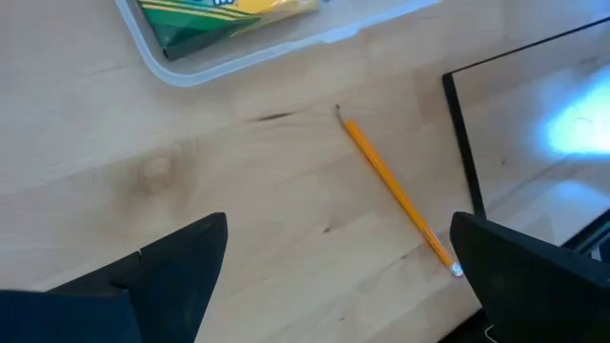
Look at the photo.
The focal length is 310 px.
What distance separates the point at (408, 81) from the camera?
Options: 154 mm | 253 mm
253 mm
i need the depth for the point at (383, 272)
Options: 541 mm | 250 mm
250 mm
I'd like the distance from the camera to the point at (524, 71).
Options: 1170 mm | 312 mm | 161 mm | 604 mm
312 mm
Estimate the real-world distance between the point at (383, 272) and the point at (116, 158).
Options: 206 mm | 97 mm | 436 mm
206 mm
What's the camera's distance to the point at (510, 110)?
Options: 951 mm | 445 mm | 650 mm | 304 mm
304 mm
